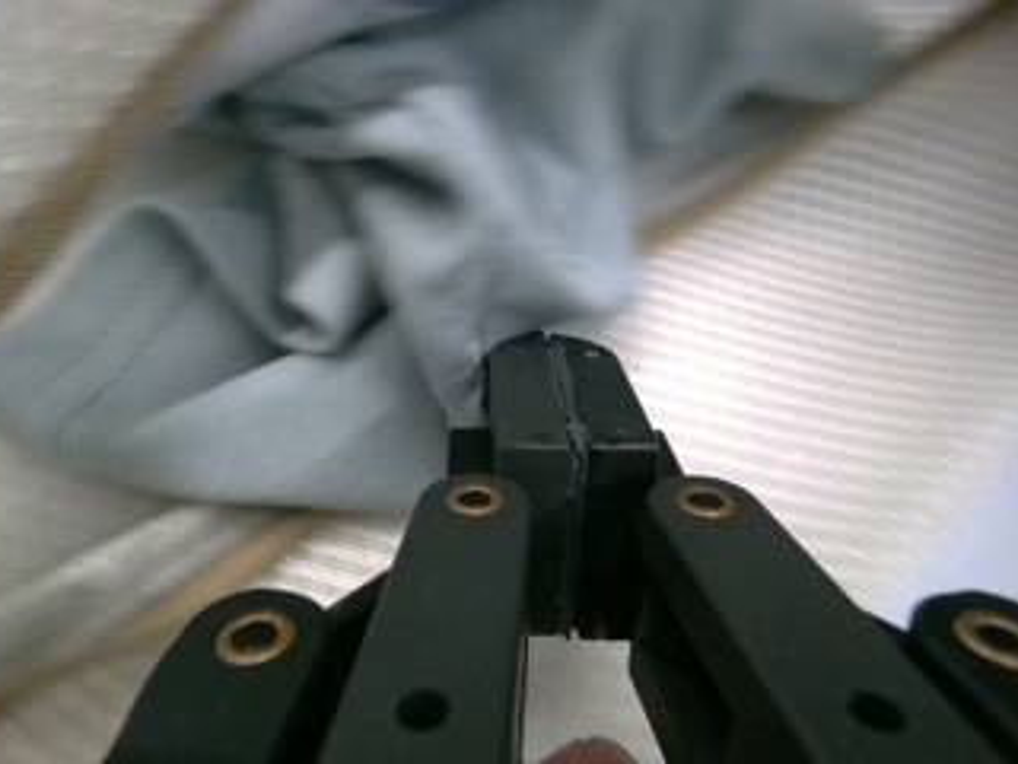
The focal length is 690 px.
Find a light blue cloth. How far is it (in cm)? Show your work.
Location: (306, 335)
Edges: (284, 68), (522, 329)
Span in the image = sqrt((522 - 284)**2 + (329 - 68)**2) = 353 px
Actual span ~ 6.0 cm
Depth = focal length * actual span / span in the image = 690 * 6.0 / 353 = 11.7 cm
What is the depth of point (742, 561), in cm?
6.3
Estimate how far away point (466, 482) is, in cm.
7.6
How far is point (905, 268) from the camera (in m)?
0.147
